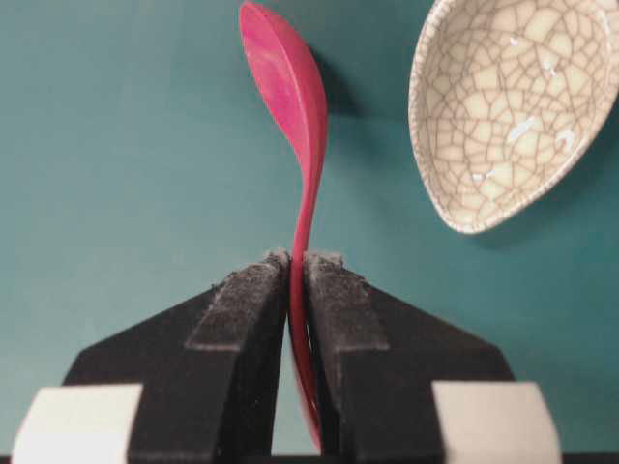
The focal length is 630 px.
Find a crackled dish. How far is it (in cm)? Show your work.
Pixel: (512, 106)
Edge pixels: (408, 116), (607, 116)
Apparent size = 607 - 408 = 199 px
True size ≈ 6.0 cm
Distance from the camera = focal length × true size / apparent size = 630 × 6.0 / 199 = 19.0 cm
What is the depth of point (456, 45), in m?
0.203
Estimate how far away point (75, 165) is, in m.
0.239
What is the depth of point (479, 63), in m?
0.208
